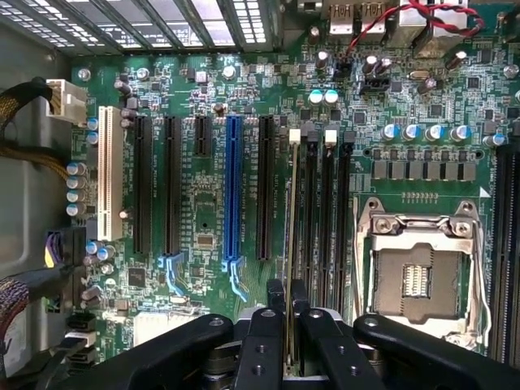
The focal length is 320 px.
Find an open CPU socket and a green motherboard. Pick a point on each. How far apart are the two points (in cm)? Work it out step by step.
Open CPU socket: pixel (419, 272), depth ≈ 19.6 cm
Green motherboard: pixel (203, 220), depth ≈ 21.2 cm
Offset in the image plane ≈ 14.0 cm
Depth offset = 21.2 − 19.6 = 1.6 cm
Straight-line distance = √(offset in the image plane² + depth offset²) = √(14.0² + 1.6²) = 14.1 cm
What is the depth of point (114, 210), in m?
0.205
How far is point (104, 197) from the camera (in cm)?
20.3
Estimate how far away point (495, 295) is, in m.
0.190
